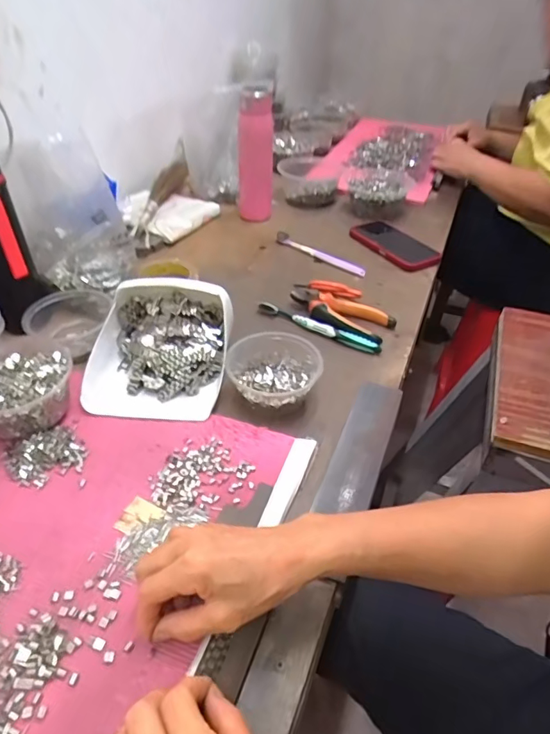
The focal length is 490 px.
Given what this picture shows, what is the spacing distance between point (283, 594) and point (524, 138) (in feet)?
3.549

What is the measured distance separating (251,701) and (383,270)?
62.7 centimetres

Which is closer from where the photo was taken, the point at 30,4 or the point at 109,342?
the point at 109,342

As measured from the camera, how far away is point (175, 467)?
0.475m

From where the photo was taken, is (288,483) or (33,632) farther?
(288,483)

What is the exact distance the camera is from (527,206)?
0.962m

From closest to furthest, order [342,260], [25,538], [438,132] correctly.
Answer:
1. [25,538]
2. [342,260]
3. [438,132]

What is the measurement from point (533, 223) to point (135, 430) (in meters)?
0.922

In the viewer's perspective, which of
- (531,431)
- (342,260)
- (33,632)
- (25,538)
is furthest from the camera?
(342,260)

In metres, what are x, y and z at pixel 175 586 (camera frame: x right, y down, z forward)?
(-0.066, 0.146, 0.325)

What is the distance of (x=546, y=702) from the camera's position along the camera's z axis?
44.2 centimetres

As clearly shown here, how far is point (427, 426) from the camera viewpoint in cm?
96.9

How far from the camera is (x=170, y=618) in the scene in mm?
342

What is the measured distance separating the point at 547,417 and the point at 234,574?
460 mm

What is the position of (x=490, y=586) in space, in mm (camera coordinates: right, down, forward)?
(158, 161, 357)

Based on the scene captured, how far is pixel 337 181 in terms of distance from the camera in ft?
3.290

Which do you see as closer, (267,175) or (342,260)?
(342,260)

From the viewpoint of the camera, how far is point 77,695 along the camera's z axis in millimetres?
332

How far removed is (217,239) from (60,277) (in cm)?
30.1

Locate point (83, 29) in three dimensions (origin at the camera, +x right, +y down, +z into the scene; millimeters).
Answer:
(-343, -603, 870)

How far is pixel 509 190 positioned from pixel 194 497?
0.875 m

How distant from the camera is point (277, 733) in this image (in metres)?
0.329

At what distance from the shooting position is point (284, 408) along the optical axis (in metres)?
0.540
